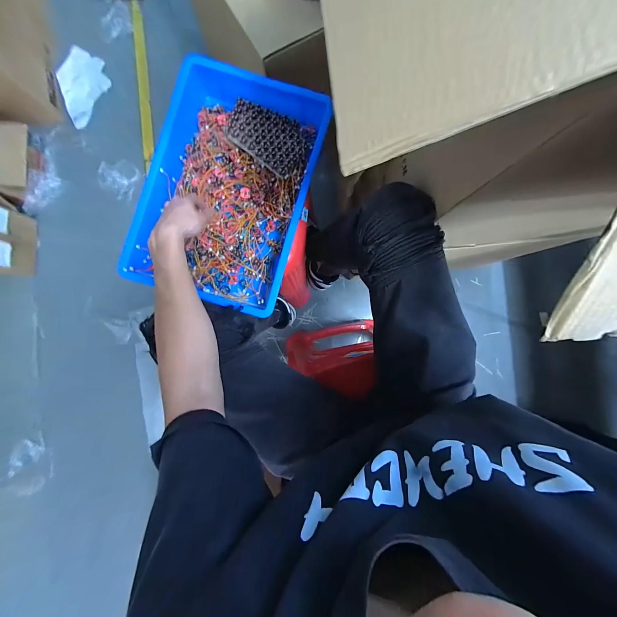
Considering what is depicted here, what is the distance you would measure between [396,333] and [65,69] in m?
1.554

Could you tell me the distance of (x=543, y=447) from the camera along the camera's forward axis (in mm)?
227

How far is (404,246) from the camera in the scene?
0.391m

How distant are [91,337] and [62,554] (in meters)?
0.907

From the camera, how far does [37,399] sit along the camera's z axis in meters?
1.103

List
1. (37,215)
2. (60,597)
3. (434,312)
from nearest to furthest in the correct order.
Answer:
1. (434,312)
2. (37,215)
3. (60,597)

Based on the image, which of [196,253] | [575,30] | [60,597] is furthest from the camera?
[60,597]

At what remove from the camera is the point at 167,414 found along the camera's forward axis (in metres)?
0.305

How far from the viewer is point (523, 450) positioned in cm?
23.1

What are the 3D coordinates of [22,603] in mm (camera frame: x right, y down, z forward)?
(-1067, 1101, 1004)

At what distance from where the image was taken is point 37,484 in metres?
0.989

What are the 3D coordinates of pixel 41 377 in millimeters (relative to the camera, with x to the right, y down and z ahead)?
(-1054, 273, 1064)

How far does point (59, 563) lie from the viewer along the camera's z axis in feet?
3.633

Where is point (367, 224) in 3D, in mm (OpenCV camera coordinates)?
(92, -129, 415)

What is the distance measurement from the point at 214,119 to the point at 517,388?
130.3cm

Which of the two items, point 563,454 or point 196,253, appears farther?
point 196,253

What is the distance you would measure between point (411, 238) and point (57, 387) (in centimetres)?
154.9

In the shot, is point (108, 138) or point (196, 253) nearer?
point (196, 253)

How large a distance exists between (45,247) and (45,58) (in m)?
0.670

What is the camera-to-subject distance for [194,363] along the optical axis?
1.059 ft

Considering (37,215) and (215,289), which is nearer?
(215,289)

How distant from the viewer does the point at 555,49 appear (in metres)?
0.165

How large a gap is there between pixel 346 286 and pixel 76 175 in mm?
1205
